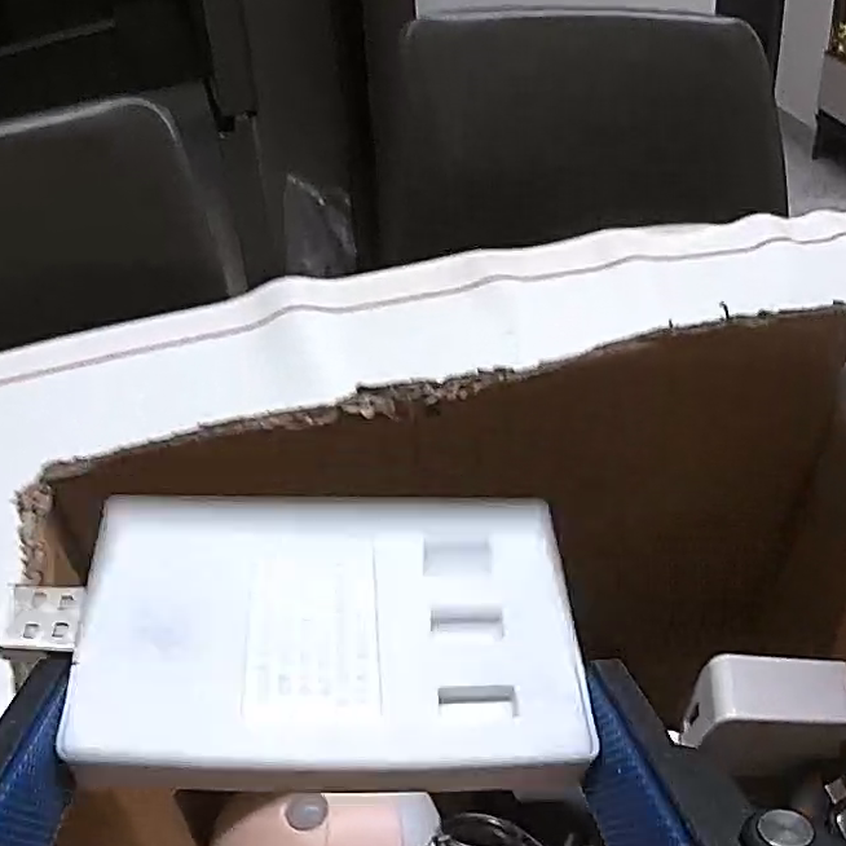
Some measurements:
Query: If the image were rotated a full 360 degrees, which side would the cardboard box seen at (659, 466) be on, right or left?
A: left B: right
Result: B
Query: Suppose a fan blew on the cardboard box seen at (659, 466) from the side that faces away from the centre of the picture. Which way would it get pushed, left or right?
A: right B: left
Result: B
